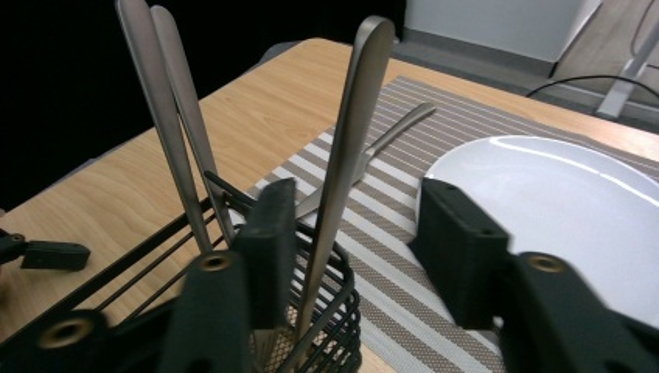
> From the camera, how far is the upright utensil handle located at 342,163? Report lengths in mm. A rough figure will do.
82 mm
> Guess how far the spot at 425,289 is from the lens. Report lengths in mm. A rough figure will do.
245 mm
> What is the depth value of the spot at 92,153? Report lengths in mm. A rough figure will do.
1187 mm
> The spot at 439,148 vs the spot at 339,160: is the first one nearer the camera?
No
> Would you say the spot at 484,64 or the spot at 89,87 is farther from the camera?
The spot at 484,64
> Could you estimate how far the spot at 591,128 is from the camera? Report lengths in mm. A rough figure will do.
350 mm
